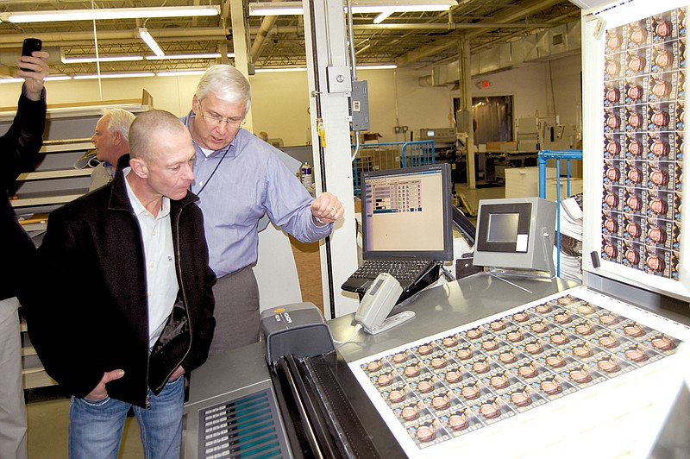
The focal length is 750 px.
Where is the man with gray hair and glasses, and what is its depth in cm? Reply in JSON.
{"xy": [244, 201], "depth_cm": 272.3}
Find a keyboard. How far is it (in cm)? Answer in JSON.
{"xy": [396, 268], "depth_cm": 255.7}
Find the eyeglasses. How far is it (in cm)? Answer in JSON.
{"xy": [221, 120], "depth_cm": 260.8}
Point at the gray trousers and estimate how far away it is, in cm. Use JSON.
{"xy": [235, 311], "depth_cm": 279.8}
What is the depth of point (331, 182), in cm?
358.0
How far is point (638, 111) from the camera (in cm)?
188.6
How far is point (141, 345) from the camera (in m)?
2.295
